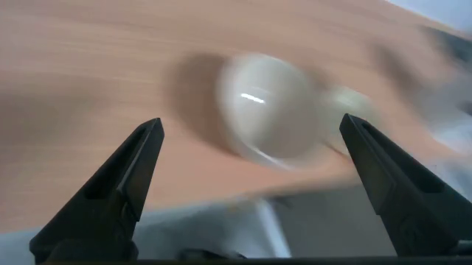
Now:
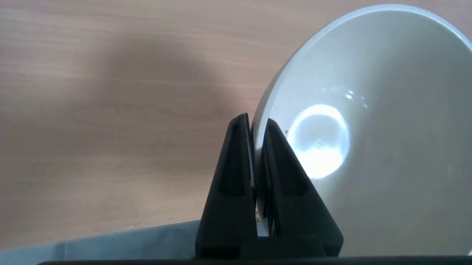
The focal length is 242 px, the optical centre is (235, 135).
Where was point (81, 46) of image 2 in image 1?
[112, 54]
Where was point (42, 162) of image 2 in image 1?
[95, 153]
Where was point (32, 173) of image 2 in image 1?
[89, 162]
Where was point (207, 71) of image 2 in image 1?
[216, 77]
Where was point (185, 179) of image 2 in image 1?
[208, 167]
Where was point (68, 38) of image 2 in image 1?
[101, 47]
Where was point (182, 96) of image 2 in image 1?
[199, 99]
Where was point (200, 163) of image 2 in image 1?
[218, 154]
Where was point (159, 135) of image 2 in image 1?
[184, 131]
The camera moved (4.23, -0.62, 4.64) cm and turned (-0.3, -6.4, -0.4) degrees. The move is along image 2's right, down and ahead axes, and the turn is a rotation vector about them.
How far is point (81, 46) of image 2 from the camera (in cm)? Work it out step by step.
In image 1: (112, 54)
Lens distortion: small
With the camera's turn undone = (112, 54) rotated by (0.3, 6.4, 0.4) degrees = (145, 56)
Disparity in x = 145 - 81 = 64 px
Pixels from centre = 145 - 235 = -90 px
Depth = (focal length * move right - pixels from centre * move ahead) / disparity = (242 * 4.23 - (-90) * 4.64) / 64 = (1023.66 - (-417.6)) / 64 = 1441.26 / 64 = 22.5 cm
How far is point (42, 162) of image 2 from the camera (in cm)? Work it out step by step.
In image 1: (95, 153)
Lens distortion: small
With the camera's turn undone = (95, 153) rotated by (0.3, 6.4, 0.4) degrees = (129, 150)
Disparity in x = 129 - 42 = 87 px
Pixels from centre = 129 - 235 = -106 px
Depth = (focal length * move right - pixels from centre * move ahead) / disparity = (242 * 4.23 - (-106) * 4.64) / 87 = (1023.66 - (-491.84)) / 87 = 1515.5 / 87 = 17.4 cm
